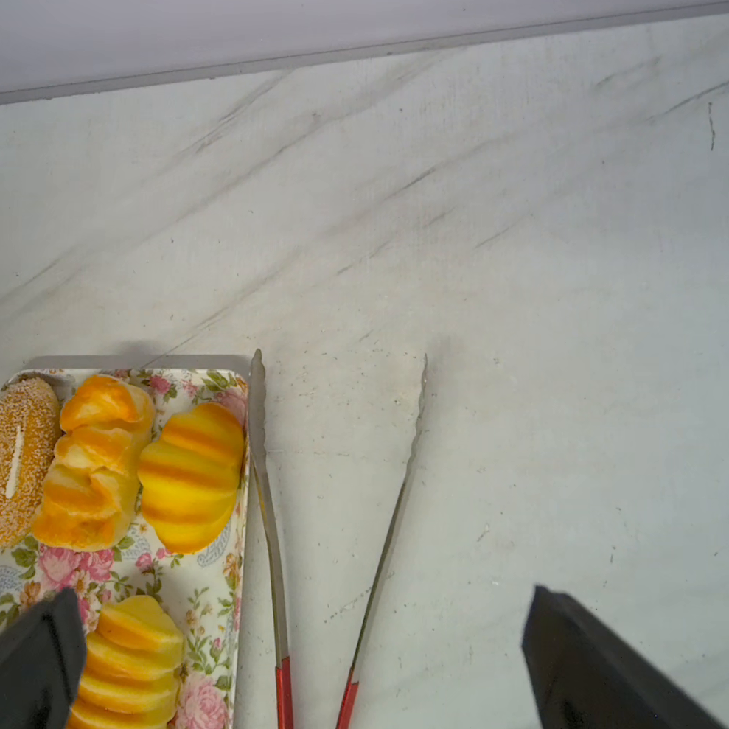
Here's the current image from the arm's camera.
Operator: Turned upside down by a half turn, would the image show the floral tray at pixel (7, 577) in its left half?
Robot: No.
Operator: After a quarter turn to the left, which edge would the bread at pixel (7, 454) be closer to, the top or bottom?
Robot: Bottom.
